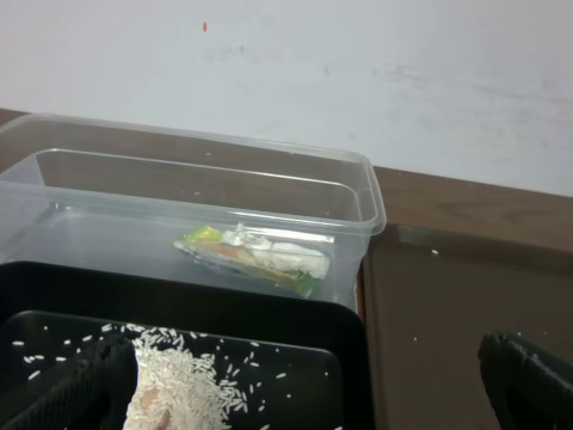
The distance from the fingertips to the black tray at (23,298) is 287 mm.
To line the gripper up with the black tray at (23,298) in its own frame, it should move 211 mm left and 110 mm down.
